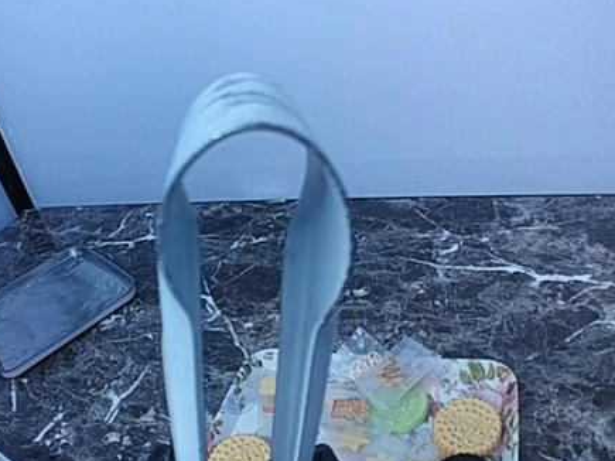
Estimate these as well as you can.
Query: Order the surface at (586, 140) and the surface at (393, 422) by distance to the camera: which is closest?
Result: surface at (393, 422)
Query: How far does the surface at (597, 122) lie from the point of view of this shot, in cm?
Result: 49.1
Query: Which is farther from the spot the photo was taken from, the surface at (113, 374) or the surface at (600, 393)?
Result: surface at (113, 374)
Query: Tell me if the surface at (273, 251) is beyond 40 centimeters from the camera. Return a boolean.
Result: True
Query: Could you estimate how far the surface at (184, 53) is from the camera, in cm?
Result: 58.3
Query: what's the real distance the surface at (273, 251) to the surface at (586, 140)
Measure in cm.
Result: 39.4
Query: Could you work out the distance between the surface at (597, 122) and the surface at (393, 422), in cm?
Result: 41.7
